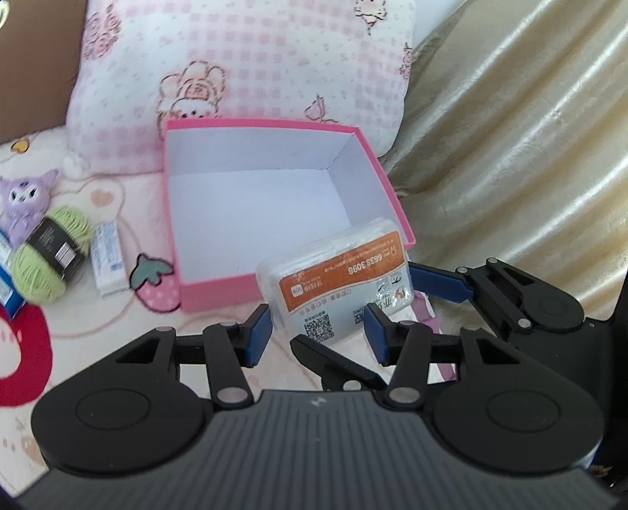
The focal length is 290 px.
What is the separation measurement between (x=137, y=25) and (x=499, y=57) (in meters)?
0.731

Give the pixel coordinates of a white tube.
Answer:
(110,255)

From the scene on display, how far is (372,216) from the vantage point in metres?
0.431

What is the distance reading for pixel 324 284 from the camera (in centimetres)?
14.9

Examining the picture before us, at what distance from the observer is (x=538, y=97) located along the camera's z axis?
1.450ft

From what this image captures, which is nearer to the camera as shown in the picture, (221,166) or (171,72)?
(171,72)

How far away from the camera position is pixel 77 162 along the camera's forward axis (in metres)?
0.294

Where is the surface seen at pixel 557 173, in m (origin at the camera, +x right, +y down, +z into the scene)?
(0.495, -0.141, 0.441)

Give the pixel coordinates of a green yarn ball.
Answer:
(51, 258)

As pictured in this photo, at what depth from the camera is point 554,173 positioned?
447mm

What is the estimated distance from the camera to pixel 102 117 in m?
0.279

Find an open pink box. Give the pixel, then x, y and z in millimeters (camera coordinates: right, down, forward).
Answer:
[212, 290], at (-97, 45, 258)

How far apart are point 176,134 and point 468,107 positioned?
67.7cm

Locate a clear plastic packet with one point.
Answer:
(334,283)

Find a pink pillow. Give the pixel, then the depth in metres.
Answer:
[235,59], 0.347 metres

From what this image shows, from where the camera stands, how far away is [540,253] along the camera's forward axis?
49.3cm

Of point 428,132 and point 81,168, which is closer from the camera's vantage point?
point 81,168

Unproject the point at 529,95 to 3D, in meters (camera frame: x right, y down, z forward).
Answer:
(0.477, -0.328, 0.466)

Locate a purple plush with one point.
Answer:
(23, 204)

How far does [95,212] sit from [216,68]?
255 mm

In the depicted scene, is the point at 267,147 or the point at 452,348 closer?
the point at 452,348

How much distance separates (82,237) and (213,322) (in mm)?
186

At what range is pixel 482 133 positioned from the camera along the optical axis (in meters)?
0.611
